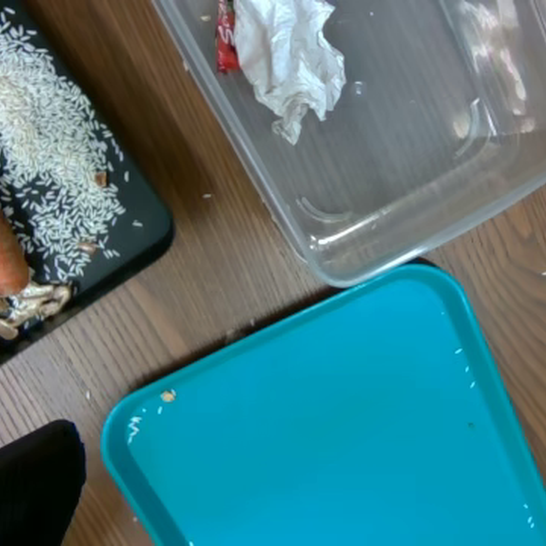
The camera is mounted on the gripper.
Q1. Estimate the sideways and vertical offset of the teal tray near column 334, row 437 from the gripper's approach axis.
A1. right by 0.01 meters / down by 0.22 meters

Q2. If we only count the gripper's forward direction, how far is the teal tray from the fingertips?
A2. 0.23 meters

